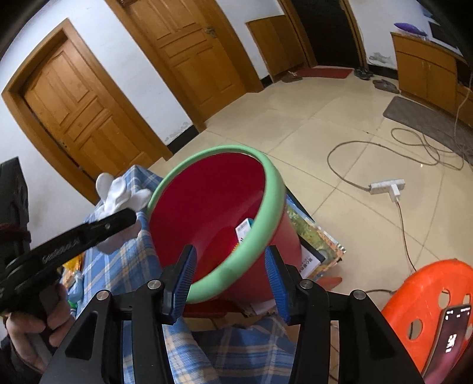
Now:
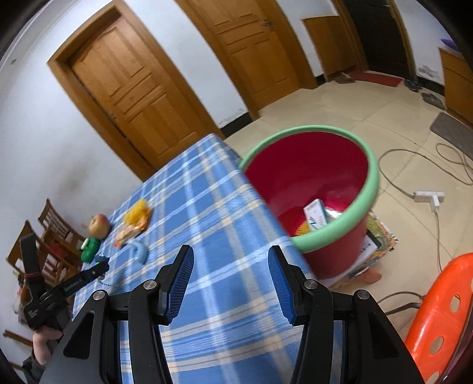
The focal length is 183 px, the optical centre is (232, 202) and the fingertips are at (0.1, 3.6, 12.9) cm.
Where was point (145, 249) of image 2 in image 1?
[82, 293]
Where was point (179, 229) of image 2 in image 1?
[99, 276]
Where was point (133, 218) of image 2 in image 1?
[70, 265]
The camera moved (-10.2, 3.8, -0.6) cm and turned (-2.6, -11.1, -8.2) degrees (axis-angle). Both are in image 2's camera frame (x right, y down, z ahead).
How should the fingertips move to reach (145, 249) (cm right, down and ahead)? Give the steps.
In image 1: (82, 293)
Lens distortion: too large to triangulate
Estimated depth ≈ 26.6 cm
Right of the camera ≈ -14.1 cm
Down from the camera ≈ 7.8 cm
From the fingertips = (right, down, depth) − fingertips = (-14.1, 7.8, 26.6) − (0.1, 3.6, 12.9) = (-14.2, 4.2, 13.7) cm
Would closing now pinch that exact spot? no
